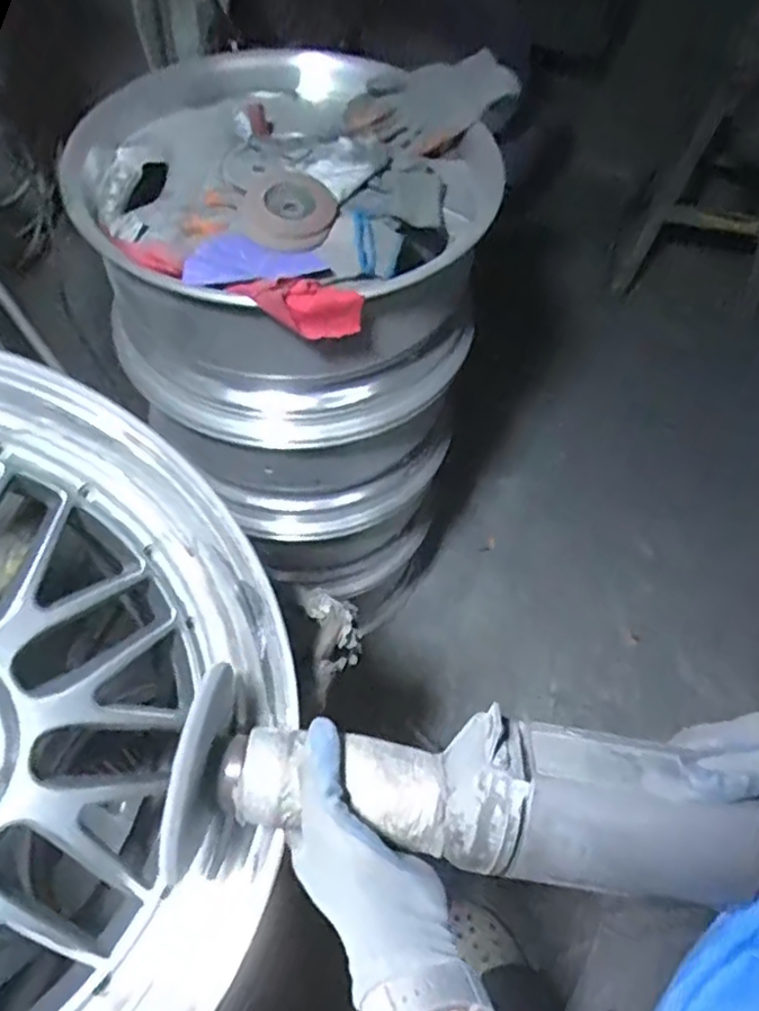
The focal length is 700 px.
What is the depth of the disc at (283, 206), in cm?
77.0
